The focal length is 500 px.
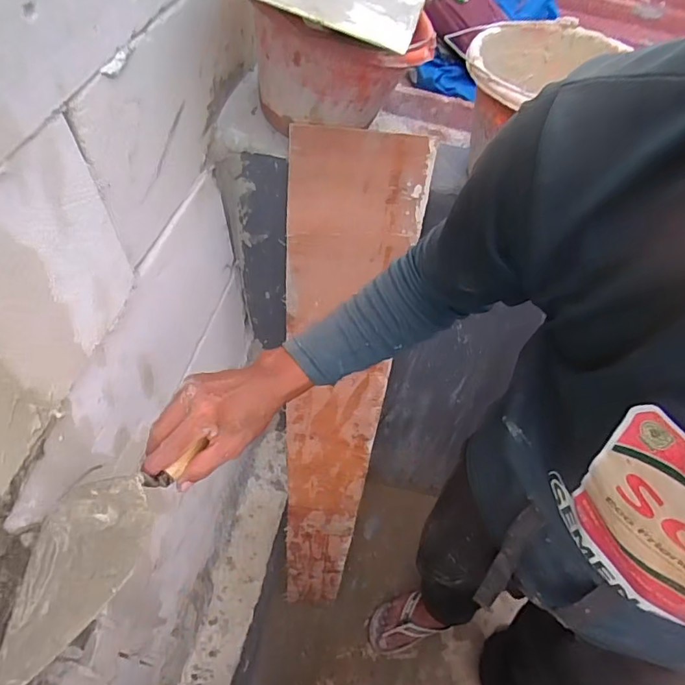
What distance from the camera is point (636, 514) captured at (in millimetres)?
306

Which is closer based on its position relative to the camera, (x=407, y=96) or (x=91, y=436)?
(x=91, y=436)

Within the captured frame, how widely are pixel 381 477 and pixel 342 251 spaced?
2.972ft

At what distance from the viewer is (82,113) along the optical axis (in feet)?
1.377

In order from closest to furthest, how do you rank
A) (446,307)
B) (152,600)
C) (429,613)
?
(446,307) → (152,600) → (429,613)

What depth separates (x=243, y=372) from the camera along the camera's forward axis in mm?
502

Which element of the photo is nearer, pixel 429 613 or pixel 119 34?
pixel 119 34

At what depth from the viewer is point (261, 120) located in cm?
71.1

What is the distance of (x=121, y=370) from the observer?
1.816 feet

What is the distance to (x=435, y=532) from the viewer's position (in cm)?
76.2

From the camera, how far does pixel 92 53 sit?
0.414 meters

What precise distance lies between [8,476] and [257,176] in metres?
0.488

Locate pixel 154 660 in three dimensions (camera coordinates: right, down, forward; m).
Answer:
(-0.310, 0.524, 0.830)

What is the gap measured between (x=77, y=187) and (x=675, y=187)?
1.409 feet

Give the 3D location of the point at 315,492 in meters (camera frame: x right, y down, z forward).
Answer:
(-0.053, 0.295, 0.995)

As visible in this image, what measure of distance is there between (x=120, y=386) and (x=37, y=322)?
163 mm

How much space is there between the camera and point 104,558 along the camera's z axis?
0.401 metres

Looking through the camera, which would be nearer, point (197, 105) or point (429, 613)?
point (197, 105)

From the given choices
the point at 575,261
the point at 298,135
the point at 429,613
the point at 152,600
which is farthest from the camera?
the point at 429,613

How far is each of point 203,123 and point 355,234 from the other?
10.14 inches

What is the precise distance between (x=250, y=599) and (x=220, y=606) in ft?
0.250

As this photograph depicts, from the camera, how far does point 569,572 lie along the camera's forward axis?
1.584 feet

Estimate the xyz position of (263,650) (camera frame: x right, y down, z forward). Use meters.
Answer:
(-0.195, 0.754, 1.235)
